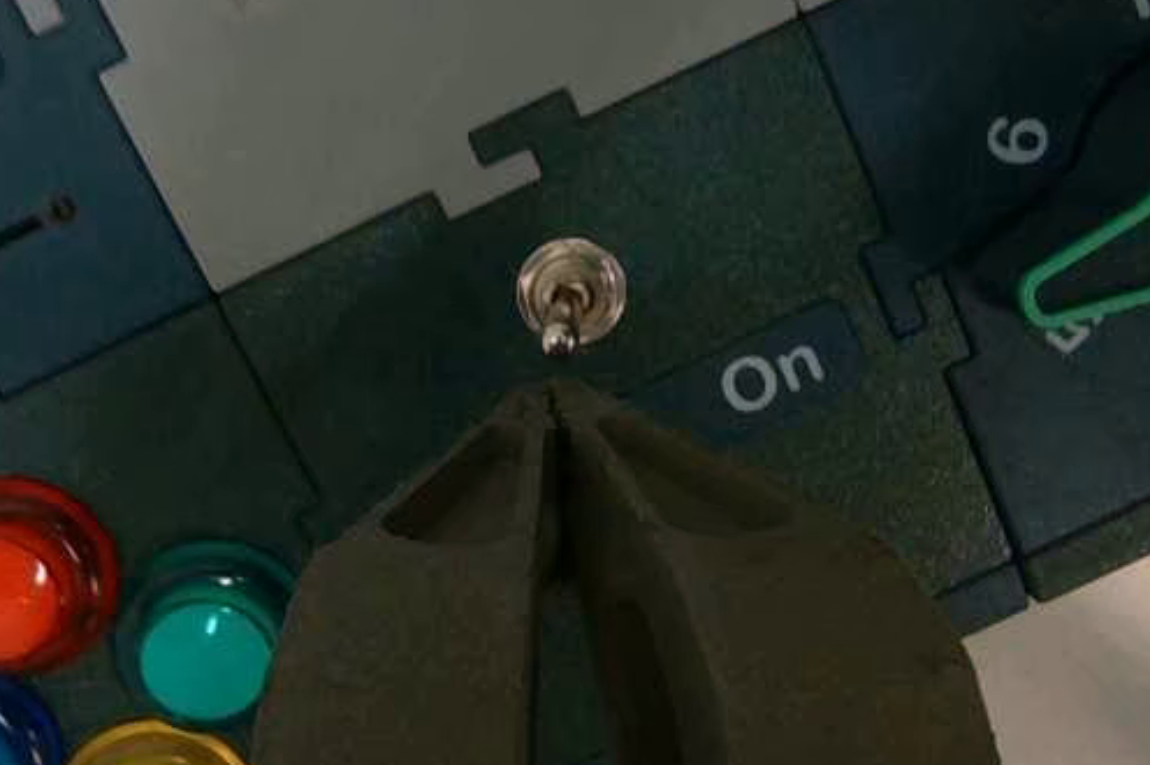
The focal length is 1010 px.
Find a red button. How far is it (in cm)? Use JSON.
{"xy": [12, 562], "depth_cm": 15.0}
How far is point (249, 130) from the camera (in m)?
0.15
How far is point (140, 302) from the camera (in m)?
0.15
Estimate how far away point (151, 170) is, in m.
0.15
